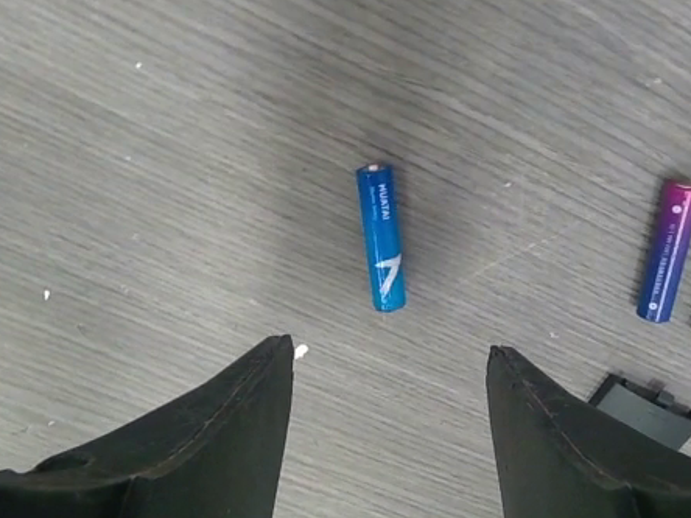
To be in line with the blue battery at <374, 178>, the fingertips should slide 0.4 cm to the left.
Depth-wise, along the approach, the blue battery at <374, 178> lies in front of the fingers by 4.5 cm.
